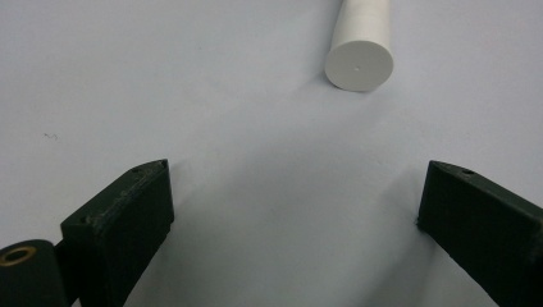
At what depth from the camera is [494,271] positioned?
0.208 feet

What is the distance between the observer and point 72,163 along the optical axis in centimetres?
11.3

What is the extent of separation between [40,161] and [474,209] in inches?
5.99

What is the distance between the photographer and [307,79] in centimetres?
13.0

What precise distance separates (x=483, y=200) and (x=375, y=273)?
0.140ft

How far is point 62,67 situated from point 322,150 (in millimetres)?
133

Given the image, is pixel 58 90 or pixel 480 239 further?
pixel 58 90

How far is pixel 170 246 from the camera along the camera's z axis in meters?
0.098

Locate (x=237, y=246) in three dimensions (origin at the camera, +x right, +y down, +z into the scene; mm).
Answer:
(-12, 32, 97)

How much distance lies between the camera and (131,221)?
6.6 centimetres

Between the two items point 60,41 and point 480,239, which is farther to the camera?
point 60,41

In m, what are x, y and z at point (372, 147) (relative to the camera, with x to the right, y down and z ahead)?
(0.041, -0.002, 0.114)

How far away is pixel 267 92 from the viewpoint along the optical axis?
0.127 m

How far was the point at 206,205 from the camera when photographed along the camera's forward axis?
0.104 m

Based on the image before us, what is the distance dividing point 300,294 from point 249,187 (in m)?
0.041

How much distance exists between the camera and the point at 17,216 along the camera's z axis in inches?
4.06
